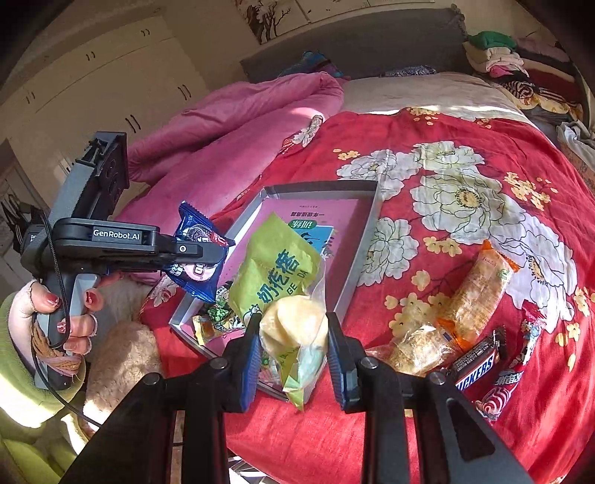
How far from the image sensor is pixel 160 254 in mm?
153

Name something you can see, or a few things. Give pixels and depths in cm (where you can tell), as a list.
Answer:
- red striped candy pack (520, 357)
- long orange cracker pack (478, 294): 15.4 cm
- red floral bedspread (465, 156): 29.9 cm

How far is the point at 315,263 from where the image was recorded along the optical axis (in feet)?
0.377

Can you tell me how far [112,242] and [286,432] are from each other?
0.709 feet

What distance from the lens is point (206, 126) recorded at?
2.212 feet

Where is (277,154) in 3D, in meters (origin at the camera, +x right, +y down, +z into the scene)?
(-0.047, -0.284, 0.565)

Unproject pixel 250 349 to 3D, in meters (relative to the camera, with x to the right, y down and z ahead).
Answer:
(-0.018, 0.037, 0.088)

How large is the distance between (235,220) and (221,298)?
6.70 inches

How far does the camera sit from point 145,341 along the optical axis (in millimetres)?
321

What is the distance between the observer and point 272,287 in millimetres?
123

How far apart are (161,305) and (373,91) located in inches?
49.69

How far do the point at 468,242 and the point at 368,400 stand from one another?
23.4 cm

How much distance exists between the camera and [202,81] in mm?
2062

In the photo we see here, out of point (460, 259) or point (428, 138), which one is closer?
point (460, 259)

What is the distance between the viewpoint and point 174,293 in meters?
0.390

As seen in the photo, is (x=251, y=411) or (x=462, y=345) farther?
(x=251, y=411)

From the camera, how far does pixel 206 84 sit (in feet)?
6.945

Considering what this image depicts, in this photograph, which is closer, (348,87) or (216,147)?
(216,147)
